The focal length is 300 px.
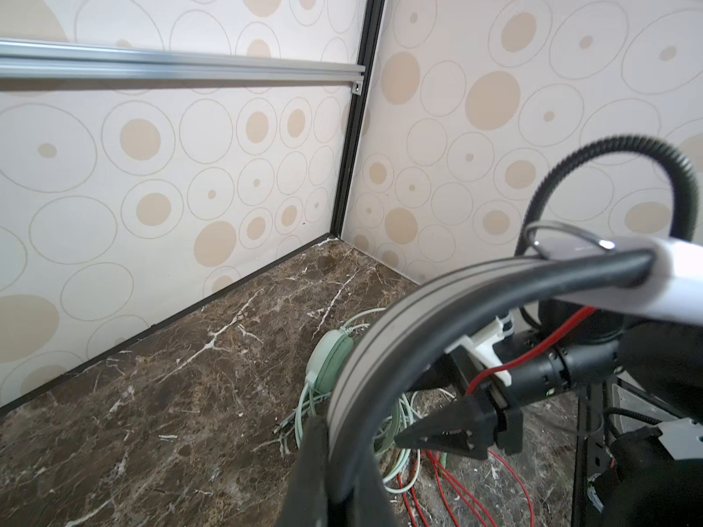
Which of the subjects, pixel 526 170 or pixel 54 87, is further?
pixel 526 170

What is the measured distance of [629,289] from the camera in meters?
0.073

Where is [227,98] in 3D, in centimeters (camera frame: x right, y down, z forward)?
(-22.2, -27.5, 51.1)

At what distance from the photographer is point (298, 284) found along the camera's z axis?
73.1 centimetres

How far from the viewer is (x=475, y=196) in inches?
28.76

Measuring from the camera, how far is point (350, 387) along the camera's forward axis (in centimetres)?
7.4

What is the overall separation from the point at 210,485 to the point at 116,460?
0.134 m

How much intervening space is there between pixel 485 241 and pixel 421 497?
53.9 centimetres

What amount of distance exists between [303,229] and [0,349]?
638 millimetres

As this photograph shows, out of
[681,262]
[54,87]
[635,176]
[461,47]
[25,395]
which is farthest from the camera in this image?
[461,47]

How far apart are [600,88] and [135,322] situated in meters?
0.943

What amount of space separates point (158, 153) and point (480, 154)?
64.9cm

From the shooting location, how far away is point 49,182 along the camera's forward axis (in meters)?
0.362

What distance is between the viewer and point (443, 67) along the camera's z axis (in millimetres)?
670

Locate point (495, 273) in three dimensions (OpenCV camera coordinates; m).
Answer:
(0.034, 0.002, 0.073)

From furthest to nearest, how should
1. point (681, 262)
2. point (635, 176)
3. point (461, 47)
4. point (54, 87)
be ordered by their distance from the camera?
point (461, 47), point (635, 176), point (54, 87), point (681, 262)

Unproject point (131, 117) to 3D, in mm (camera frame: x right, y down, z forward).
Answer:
(-318, -197, 406)

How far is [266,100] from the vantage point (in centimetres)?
58.0

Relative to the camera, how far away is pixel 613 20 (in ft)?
1.676

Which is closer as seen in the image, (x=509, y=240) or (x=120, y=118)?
(x=120, y=118)

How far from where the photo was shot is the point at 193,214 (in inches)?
21.98

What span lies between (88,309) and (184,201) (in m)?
0.231

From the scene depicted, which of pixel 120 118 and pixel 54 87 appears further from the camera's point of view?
pixel 120 118
